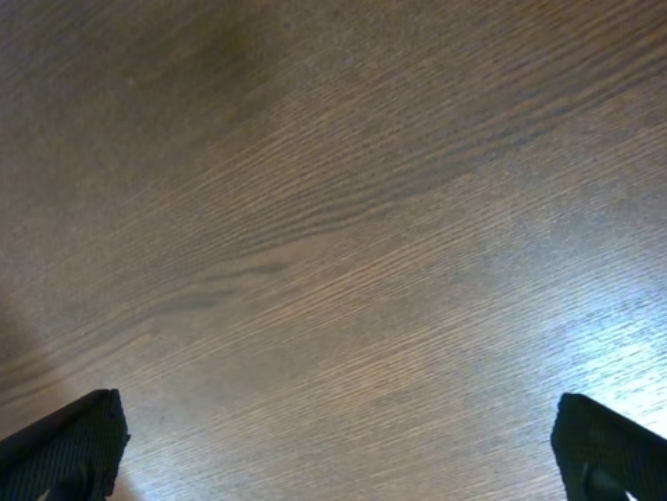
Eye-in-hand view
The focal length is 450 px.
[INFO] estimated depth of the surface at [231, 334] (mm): 287
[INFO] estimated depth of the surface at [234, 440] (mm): 301
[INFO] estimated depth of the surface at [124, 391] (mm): 309
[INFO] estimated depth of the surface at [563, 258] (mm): 244
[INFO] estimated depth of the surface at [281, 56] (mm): 251
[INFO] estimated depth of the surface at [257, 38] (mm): 252
